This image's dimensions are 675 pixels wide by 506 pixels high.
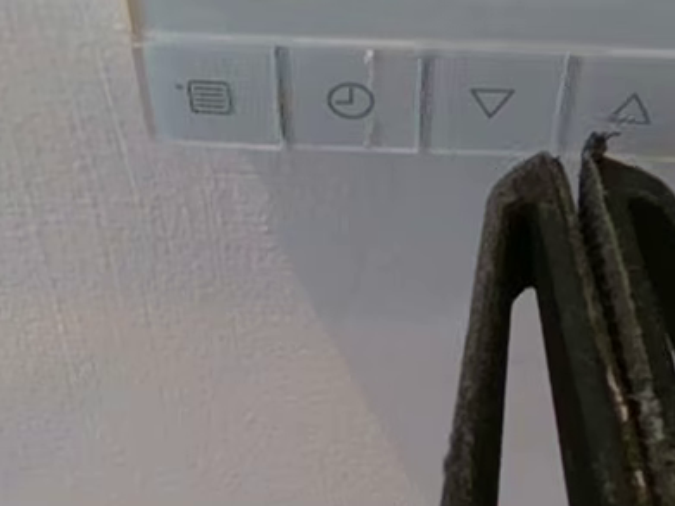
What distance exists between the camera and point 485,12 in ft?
0.389

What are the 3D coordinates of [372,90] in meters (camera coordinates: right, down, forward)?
(0.004, -0.018, 0.126)

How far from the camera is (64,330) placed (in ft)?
0.607

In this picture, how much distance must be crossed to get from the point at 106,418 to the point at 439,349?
6.2 centimetres

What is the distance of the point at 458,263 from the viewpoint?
170mm

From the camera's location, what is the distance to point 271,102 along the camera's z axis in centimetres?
12.8

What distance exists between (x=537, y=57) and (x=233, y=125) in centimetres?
3.6

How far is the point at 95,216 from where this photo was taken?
16.7 cm

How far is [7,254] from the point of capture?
6.80 inches

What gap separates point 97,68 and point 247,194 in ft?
0.093

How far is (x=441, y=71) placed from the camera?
12.4cm

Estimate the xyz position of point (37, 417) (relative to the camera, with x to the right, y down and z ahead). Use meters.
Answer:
(-0.053, 0.029, 0.202)

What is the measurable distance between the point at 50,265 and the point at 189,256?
0.022m

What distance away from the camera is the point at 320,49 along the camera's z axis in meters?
0.123

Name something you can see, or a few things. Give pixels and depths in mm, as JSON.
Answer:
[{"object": "buttons", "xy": [492, 104], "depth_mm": 127}]
